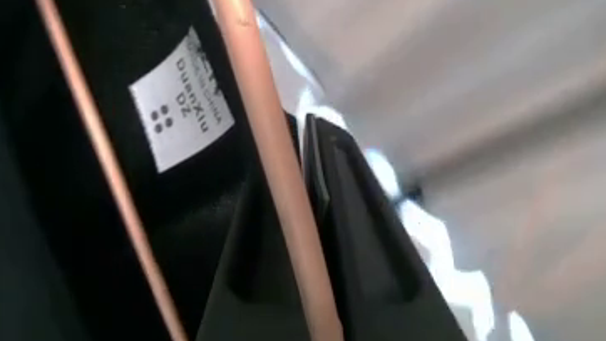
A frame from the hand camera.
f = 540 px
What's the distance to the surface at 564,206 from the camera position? 135.8 centimetres.
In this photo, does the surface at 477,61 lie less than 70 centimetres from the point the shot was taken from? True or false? False
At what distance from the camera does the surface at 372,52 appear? About 143.2 centimetres from the camera.
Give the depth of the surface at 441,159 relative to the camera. That's 151.4 centimetres.
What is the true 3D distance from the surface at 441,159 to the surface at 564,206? Best guess: 31.8 centimetres.
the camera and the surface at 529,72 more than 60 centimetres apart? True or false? True
